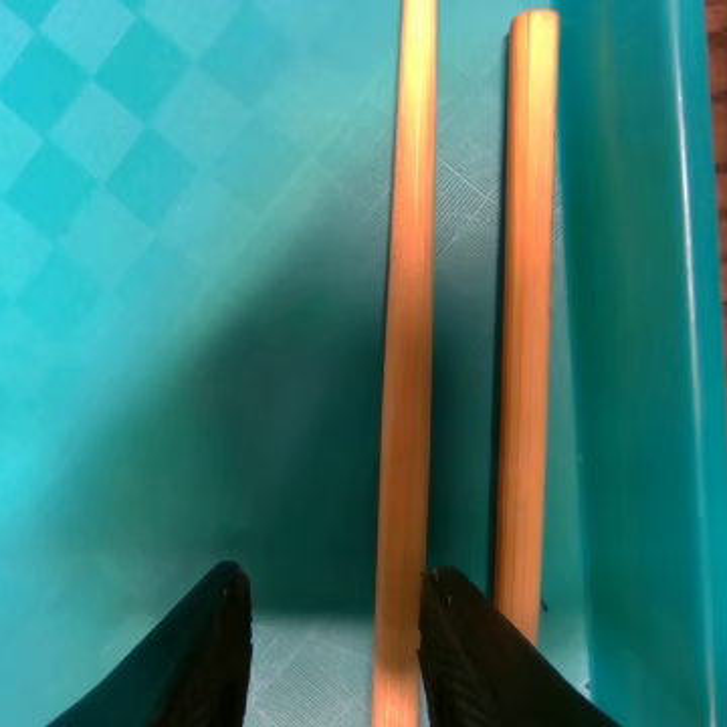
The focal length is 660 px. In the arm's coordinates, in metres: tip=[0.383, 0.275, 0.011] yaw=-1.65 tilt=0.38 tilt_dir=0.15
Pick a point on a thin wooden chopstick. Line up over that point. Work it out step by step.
Thin wooden chopstick: pixel (408, 334)
Spot straight below the gripper: (339, 570)
Error right in the image ≈ 0.010 m
Error up in the image ≈ 0.039 m
Image right, in the arm's axes = (cos(yaw), sin(yaw)) = (cos(-1.65), sin(-1.65)) = (-0.079, -0.997)
Image up, in the arm's axes = (-sin(yaw), cos(yaw)) = (0.997, -0.079)
Move = error right · image right + error up · image up = 0.010 · (-0.079, -0.997) + 0.039 · (0.997, -0.079) = (0.038, -0.013) m
Target = tip + move = (0.383, 0.275) + (0.038, -0.013) = (0.421, 0.262) m
Distance to move = √(0.038² + (-0.013)²) = 0.040 m
Lined up before moving (within 0.02 m)? 0.040 ≥ 0.02, so no
